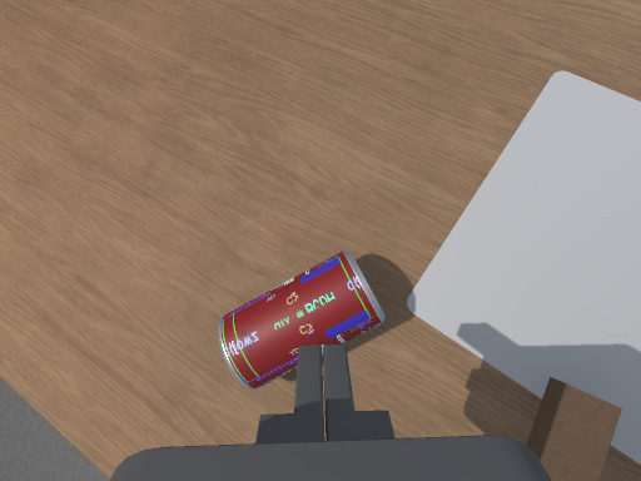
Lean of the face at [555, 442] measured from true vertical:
89°
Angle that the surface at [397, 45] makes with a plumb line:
90°
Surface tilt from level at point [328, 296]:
5°
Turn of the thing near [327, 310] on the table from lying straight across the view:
27°
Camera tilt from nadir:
15°
